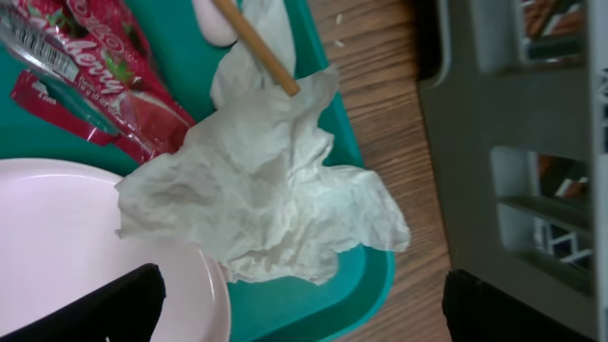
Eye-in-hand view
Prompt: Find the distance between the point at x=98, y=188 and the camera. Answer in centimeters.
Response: Roughly 17.0 cm

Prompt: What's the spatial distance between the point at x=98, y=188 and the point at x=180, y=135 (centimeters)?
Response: Roughly 7.1 cm

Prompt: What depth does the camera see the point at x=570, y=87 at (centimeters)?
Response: Roughly 10.6 cm

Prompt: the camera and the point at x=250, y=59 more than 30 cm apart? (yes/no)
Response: No

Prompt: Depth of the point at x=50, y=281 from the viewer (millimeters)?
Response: Roughly 183 mm

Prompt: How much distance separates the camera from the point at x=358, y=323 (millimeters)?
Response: Roughly 209 mm

